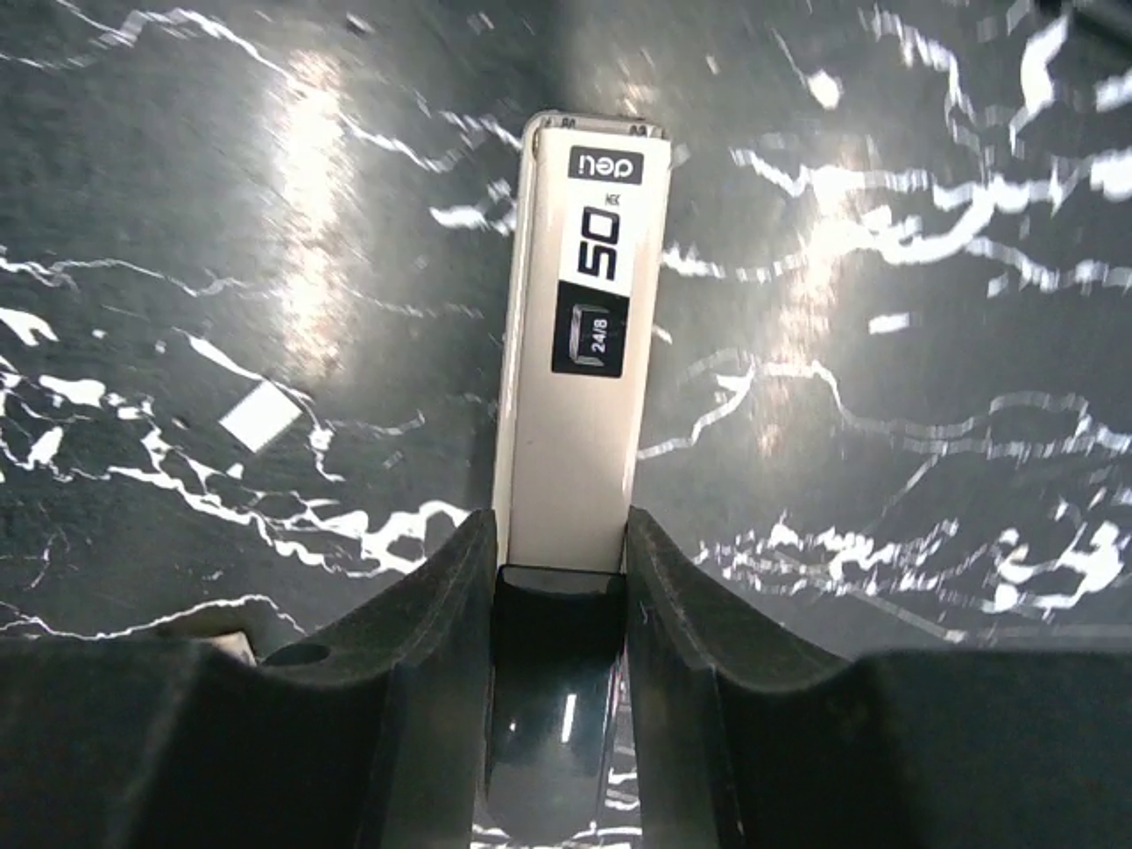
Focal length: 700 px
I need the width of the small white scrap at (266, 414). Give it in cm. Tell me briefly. 1.2 centimeters or so.
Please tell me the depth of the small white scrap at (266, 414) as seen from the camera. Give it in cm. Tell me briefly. 17.9 centimeters from the camera.
